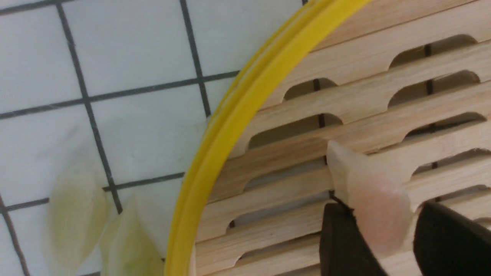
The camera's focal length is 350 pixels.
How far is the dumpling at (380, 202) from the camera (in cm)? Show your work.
Physical size ~ 3.6 cm
Edges: (343, 146), (405, 239)
Apparent size = sqrt((405 - 343)**2 + (239 - 146)**2) = 112 px
Depth = focal length * physical size / apparent size = 350 * 3.6 / 112 = 11.2 cm
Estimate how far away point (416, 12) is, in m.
0.12
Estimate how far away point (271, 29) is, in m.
0.14
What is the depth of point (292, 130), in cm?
13.1
